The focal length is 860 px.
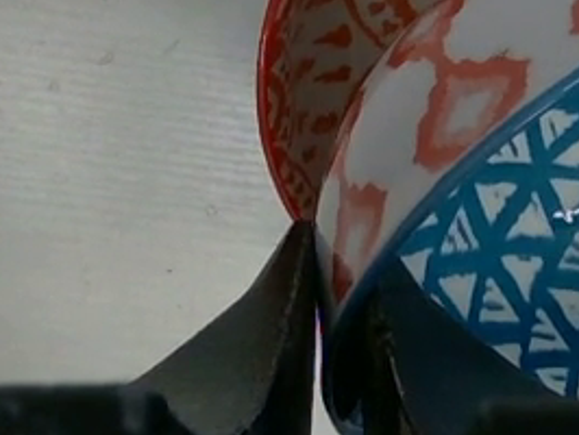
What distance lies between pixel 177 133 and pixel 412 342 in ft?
0.43

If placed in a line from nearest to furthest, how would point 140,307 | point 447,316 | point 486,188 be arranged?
point 447,316 < point 486,188 < point 140,307

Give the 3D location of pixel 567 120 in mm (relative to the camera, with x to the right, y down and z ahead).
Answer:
(54, -19, 162)

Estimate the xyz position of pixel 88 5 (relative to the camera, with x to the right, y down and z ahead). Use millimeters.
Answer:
(-45, -48, 192)

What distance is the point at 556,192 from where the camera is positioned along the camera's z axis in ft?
0.55

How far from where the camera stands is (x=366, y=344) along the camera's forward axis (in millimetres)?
112

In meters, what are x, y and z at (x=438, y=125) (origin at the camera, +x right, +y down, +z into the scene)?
(0.018, -0.011, 0.102)

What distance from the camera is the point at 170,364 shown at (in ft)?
0.29

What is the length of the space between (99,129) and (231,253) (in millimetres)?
49

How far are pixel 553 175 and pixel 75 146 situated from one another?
0.11m

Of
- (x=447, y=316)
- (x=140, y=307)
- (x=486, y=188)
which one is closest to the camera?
(x=447, y=316)

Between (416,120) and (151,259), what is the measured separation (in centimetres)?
13.5

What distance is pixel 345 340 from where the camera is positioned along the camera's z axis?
114 mm

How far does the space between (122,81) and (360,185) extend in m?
0.11

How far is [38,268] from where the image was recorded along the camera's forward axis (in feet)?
0.74

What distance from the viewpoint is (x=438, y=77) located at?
0.11 metres

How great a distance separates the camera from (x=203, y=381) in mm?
82

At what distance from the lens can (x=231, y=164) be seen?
0.22m

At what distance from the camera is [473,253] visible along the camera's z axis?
167 mm

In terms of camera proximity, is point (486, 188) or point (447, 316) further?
point (486, 188)

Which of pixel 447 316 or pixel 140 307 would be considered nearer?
pixel 447 316

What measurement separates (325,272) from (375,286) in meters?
0.01
